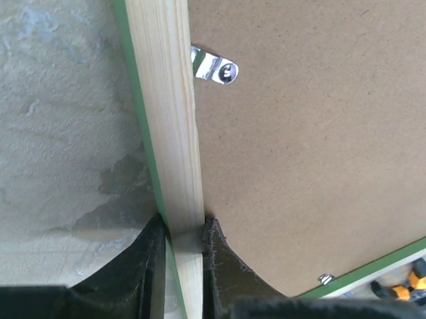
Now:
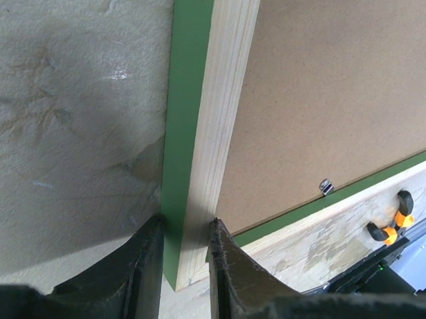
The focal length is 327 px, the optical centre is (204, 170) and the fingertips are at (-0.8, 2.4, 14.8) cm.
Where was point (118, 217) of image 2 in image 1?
[63, 269]
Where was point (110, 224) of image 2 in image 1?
[56, 274]
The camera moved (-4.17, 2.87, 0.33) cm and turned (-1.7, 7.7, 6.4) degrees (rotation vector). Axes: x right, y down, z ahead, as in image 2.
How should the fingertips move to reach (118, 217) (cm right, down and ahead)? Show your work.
Same point in image 1: (63, 269)
Lens distortion: small
With the camera's turn undone = (63, 269) rotated by (1.7, -7.7, -6.4) degrees = (22, 283)
Parallax in x = 22 - 118 = -96 px
Pixels from centre = 22 - 204 = -182 px
Depth = (focal length * move right - pixels from centre * move ahead) / parallax = (327 * (-4.17) - (-182) * 0.33) / (-96) = (-1363.59 - (-60.06)) / (-96) = -1303.53 / (-96) = 13.6 cm
Right of the camera = (x - centre x) * depth / focal length = (118 - 204) * 13.6 / 327 = -3.6 cm
Down from the camera = (y - centre y) * depth / focal length = (217 - 170) * 13.6 / 327 = 2.0 cm
From the fingertips = (right, down, depth) - fingertips = (-3.6, 2.0, 13.6) - (-0.8, 2.4, 14.8) = (-2.8, -0.4, -1.2) cm
Would closing now pinch that exact spot? maybe
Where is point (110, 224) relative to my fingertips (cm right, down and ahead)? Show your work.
Same point in image 1: (56, 274)
Lens distortion: small
With the camera's turn undone = (56, 274) rotated by (1.7, -7.7, -6.4) degrees = (14, 290)
Parallax in x = 14 - 110 = -96 px
Pixels from centre = 14 - 204 = -190 px
Depth = (focal length * move right - pixels from centre * move ahead) / parallax = (327 * (-4.17) - (-190) * 0.33) / (-96) = (-1363.59 - (-62.7)) / (-96) = -1300.89 / (-96) = 13.6 cm
Right of the camera = (x - centre x) * depth / focal length = (110 - 204) * 13.6 / 327 = -3.9 cm
Down from the camera = (y - centre y) * depth / focal length = (224 - 170) * 13.6 / 327 = 2.2 cm
From the fingertips = (right, down, depth) - fingertips = (-3.9, 2.2, 13.6) - (-0.8, 2.4, 14.8) = (-3.1, -0.2, -1.2) cm
Would closing now pinch that exact spot? maybe
